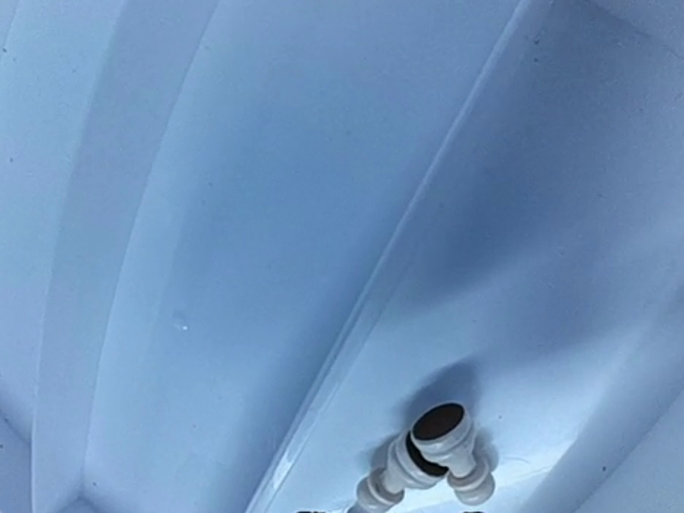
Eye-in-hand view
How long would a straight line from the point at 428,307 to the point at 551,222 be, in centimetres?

3.6

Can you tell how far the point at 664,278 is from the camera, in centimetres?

9.8

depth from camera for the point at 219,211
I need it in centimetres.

13.5

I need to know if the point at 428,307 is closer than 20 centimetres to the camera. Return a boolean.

True

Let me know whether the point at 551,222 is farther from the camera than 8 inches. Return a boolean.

False

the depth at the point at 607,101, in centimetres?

9.5

